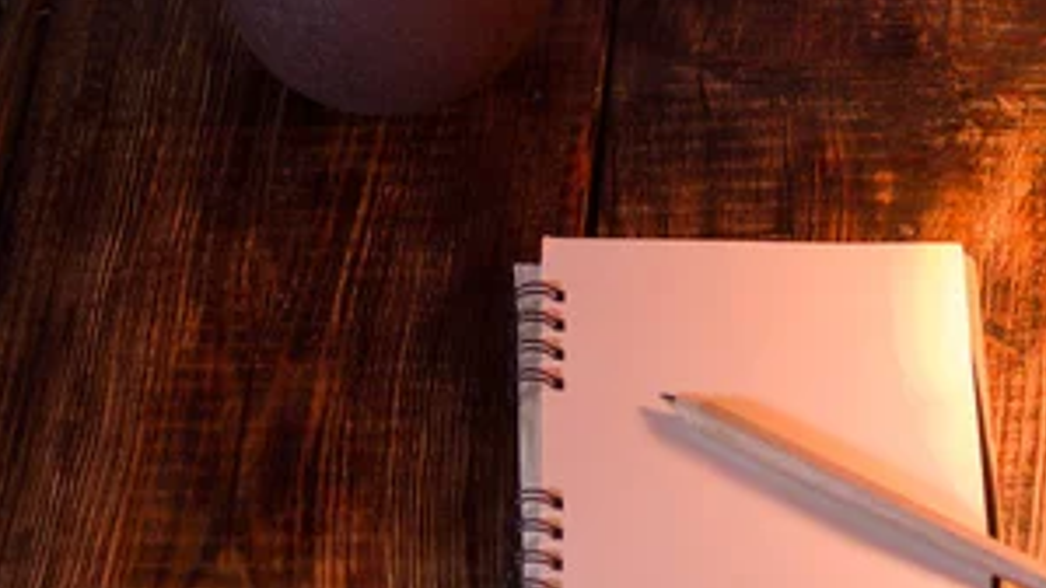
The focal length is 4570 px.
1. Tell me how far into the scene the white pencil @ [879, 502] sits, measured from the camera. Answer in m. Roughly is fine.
approx. 1.4 meters
